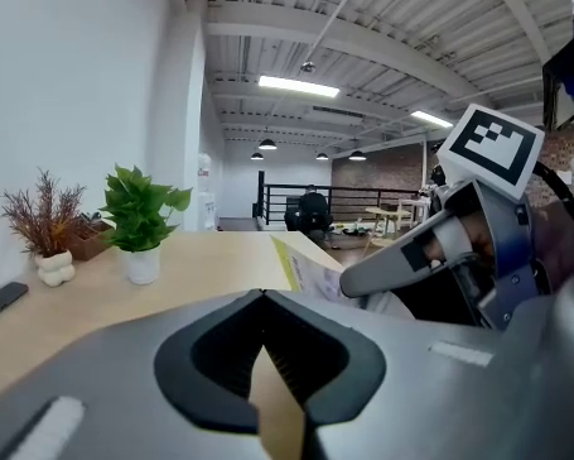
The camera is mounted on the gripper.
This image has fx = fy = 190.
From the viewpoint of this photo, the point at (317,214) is 3.1 m away.
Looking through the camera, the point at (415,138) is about 4.3 m away.
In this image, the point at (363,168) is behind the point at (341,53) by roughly 3.0 m.
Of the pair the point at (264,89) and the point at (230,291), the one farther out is the point at (264,89).
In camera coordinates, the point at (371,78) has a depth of 2.7 m.
